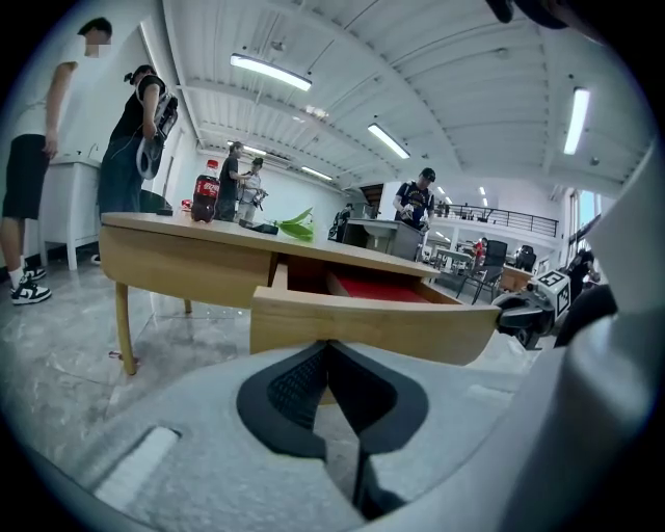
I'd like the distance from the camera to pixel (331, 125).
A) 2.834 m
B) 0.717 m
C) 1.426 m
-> A
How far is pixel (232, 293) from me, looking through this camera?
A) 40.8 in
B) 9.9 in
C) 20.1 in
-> B
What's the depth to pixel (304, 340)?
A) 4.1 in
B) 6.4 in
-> A
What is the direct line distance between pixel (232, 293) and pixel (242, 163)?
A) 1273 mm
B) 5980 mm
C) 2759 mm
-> B
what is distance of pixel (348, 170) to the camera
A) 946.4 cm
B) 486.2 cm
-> B
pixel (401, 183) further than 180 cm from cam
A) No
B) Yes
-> B
